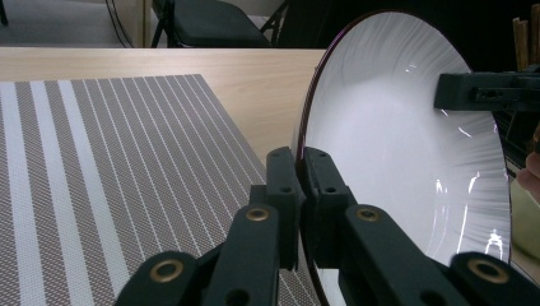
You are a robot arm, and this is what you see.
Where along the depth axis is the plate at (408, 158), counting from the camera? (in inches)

Around 7.3 in.

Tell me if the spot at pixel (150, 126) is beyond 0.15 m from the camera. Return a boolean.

True

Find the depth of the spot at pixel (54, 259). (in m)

Around 0.184 m.

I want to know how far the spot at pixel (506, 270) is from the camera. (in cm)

Around 5.3 cm.

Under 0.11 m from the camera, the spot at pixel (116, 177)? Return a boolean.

False

